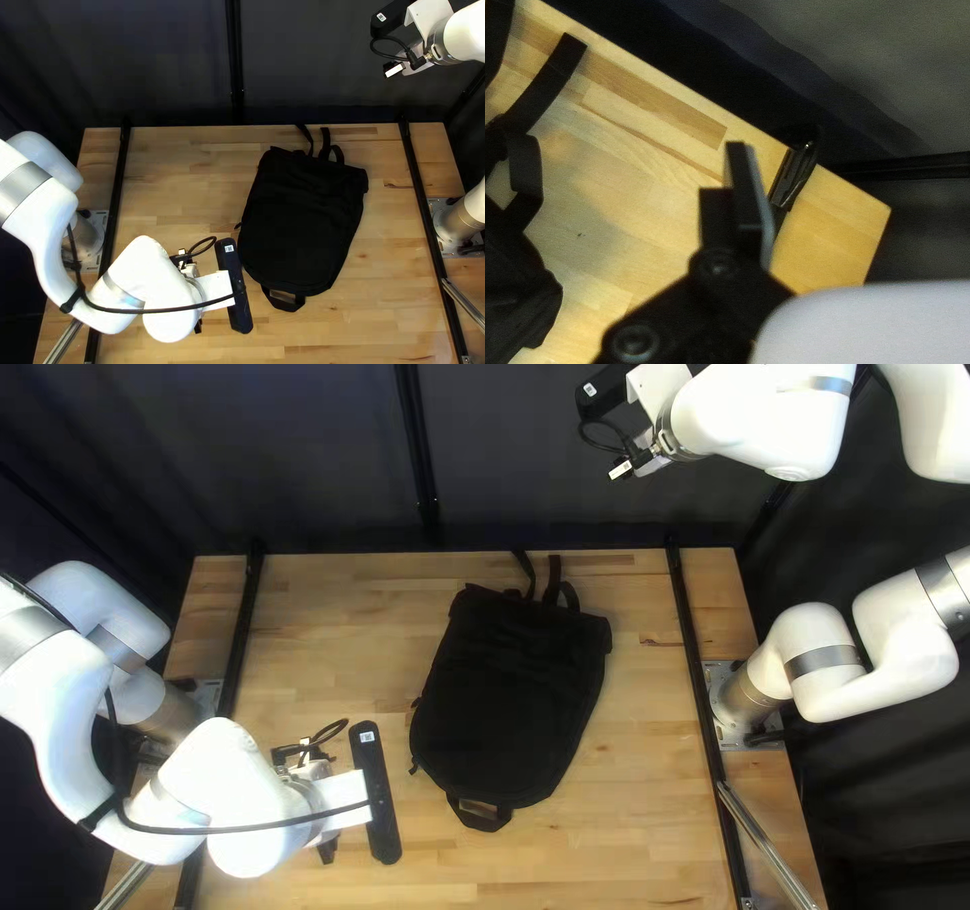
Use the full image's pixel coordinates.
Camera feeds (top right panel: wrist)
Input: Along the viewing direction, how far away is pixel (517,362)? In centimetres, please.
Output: About 49.7 centimetres.
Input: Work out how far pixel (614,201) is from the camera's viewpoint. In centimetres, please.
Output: 53.5 centimetres or so.
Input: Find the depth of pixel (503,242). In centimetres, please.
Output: Around 40.0 centimetres.
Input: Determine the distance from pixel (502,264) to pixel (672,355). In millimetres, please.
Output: Around 340 millimetres, point to point.
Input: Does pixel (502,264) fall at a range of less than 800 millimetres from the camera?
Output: Yep
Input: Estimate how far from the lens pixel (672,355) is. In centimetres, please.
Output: Roughly 9.4 centimetres.
